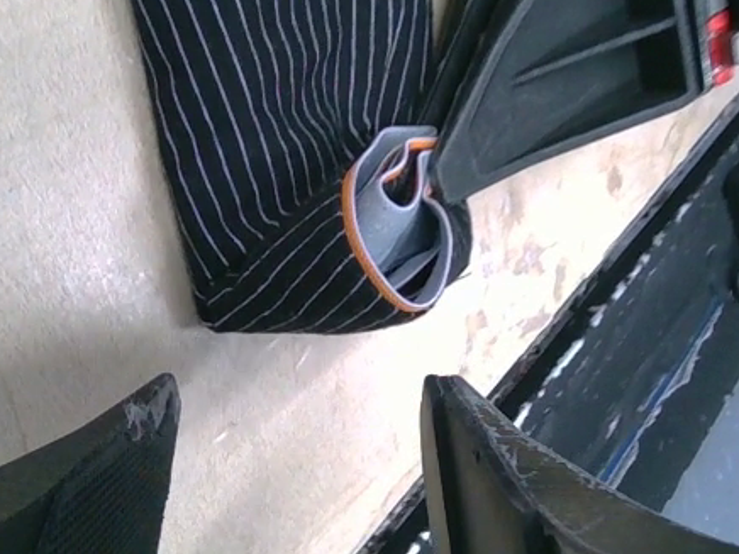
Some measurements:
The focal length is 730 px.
**Estimate the camera's range to the spot at (134, 366).**
Roughly 16.4 centimeters.

**So how far away from us is the spot at (565, 192) in this picture?**
Roughly 28.3 centimeters.

**I need to know which is nearer the camera, the spot at (655, 439) or the spot at (270, 178).**
The spot at (270, 178).

**I'm trying to figure out how much farther back the spot at (599, 258) is than the spot at (278, 520). Any idea?**
Roughly 10.8 centimeters.

**Looking at this photo, what's the depth of the spot at (139, 532)?**
Roughly 11.5 centimeters.

**Taking depth into account, what's the distance between the spot at (139, 532) and the spot at (655, 439)?**
Roughly 28.0 centimeters.

